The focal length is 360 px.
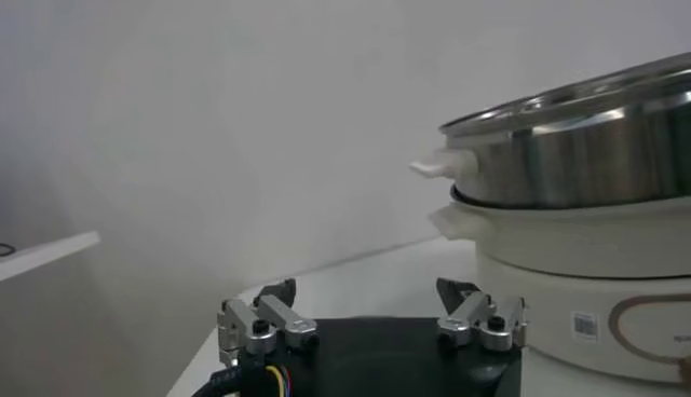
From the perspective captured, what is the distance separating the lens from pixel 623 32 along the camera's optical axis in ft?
2.027

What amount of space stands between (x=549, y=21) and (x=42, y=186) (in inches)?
39.30

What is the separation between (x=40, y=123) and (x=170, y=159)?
24.9cm

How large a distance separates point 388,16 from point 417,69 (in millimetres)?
104

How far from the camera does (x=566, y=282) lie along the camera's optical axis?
0.898 ft

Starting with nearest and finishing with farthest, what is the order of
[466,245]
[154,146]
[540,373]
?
[540,373] → [466,245] → [154,146]

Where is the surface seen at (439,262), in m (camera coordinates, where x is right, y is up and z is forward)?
(0.149, -0.099, 0.580)

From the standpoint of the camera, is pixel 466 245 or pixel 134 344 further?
pixel 134 344

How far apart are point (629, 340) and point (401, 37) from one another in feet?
1.815

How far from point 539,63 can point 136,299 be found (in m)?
0.918

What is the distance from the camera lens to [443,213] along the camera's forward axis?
37.3cm

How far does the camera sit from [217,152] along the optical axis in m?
0.673

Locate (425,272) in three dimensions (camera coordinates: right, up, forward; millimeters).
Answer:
(121, -111, 558)

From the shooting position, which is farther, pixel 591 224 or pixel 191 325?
pixel 191 325

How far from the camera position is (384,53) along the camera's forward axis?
63.3 cm

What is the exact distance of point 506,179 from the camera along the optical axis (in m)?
0.281

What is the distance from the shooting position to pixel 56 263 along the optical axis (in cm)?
72.2

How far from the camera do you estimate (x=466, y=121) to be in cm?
44.8

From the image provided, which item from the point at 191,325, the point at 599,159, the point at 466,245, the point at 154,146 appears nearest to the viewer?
the point at 599,159

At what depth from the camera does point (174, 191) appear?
2.264 ft

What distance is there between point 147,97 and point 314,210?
14.74 inches

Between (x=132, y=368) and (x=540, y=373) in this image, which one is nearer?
(x=540, y=373)

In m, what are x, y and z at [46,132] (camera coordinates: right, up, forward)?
(-0.573, 0.132, 0.666)
